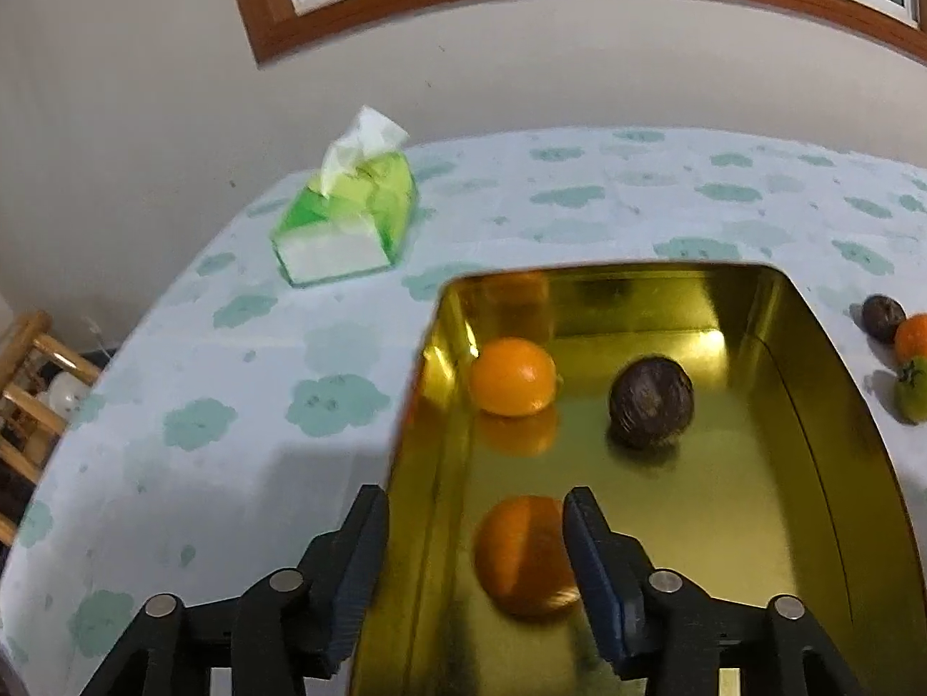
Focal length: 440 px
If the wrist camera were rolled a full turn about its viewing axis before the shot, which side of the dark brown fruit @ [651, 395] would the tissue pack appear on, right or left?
left
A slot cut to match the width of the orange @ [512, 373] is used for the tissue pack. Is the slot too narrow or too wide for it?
too narrow
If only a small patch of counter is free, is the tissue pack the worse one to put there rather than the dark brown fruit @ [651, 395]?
yes
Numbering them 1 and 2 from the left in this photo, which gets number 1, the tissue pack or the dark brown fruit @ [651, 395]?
the tissue pack
